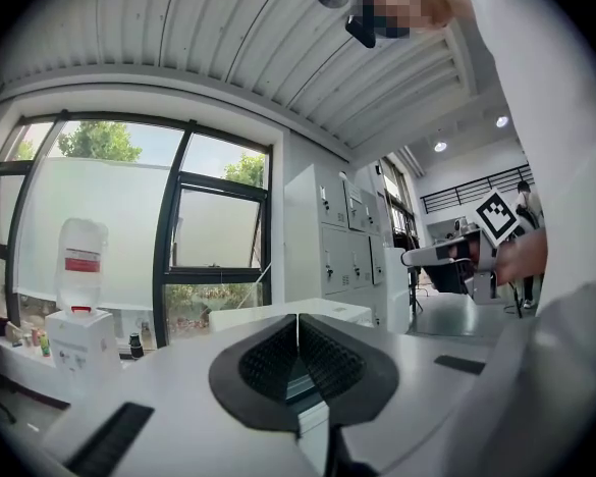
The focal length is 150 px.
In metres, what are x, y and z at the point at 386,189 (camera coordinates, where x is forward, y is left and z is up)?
(3.740, -2.396, 1.344)

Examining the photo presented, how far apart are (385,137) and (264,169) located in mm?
1790

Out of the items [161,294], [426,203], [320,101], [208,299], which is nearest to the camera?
[161,294]

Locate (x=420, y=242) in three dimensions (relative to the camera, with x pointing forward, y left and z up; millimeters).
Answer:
(5028, -4703, -123)

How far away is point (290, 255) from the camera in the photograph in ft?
3.875

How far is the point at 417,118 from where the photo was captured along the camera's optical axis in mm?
1395

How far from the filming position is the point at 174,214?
3.507ft

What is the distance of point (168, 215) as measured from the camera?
100.4cm

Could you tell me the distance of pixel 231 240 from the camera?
1.466 m

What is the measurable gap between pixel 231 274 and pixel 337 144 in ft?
7.213

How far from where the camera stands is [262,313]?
1.396ft

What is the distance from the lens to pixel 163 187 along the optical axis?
1075 mm

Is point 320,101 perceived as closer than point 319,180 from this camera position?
No

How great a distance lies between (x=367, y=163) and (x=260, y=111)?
175.2 centimetres

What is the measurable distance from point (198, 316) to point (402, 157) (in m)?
7.377

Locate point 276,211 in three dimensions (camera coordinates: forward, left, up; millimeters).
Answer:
(1459, 206, 261)

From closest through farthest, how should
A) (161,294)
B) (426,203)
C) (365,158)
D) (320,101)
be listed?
1. (161,294)
2. (320,101)
3. (365,158)
4. (426,203)

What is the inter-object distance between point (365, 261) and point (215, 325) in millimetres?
1161

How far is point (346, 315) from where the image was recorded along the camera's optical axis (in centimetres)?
38.6

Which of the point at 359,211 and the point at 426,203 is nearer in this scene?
the point at 359,211

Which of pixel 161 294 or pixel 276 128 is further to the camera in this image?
pixel 276 128

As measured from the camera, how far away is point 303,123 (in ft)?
5.359

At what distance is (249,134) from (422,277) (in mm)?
5251
